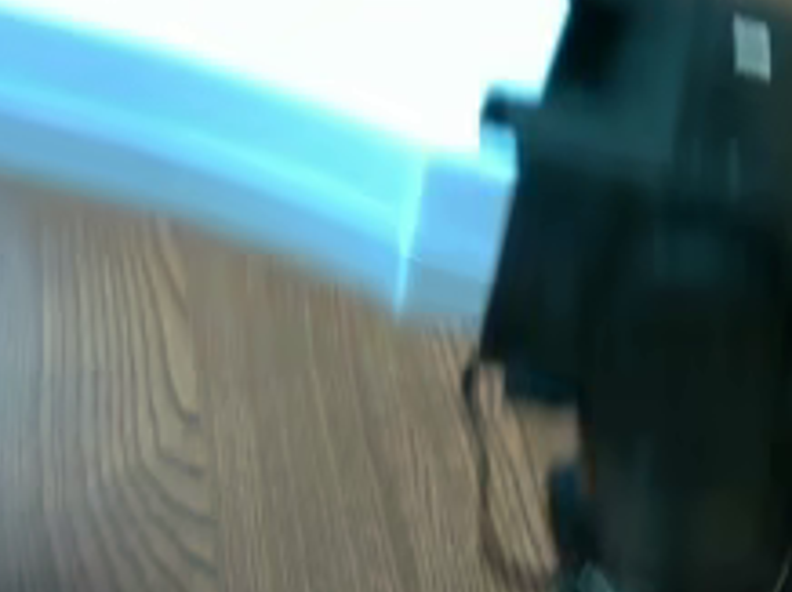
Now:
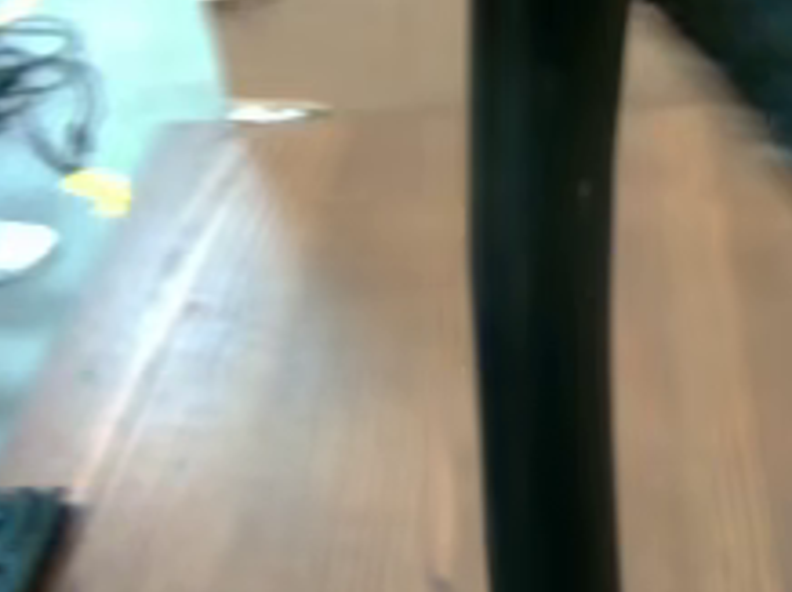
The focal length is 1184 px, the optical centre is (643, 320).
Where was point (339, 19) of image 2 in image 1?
out of view
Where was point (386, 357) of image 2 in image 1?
[89, 233]
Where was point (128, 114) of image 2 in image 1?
out of view
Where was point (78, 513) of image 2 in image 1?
out of view
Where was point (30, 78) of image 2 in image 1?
out of view
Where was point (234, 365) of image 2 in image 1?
out of view
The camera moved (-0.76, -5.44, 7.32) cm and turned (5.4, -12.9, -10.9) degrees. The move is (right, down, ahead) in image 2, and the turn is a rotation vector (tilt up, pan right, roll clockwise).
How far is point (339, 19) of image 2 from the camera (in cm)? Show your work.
Same point in image 1: out of view, so can't triangulate
Depth ≈ 89.7 cm
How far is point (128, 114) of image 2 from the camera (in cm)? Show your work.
Same point in image 1: out of view, so can't triangulate
Depth ≈ 265.6 cm
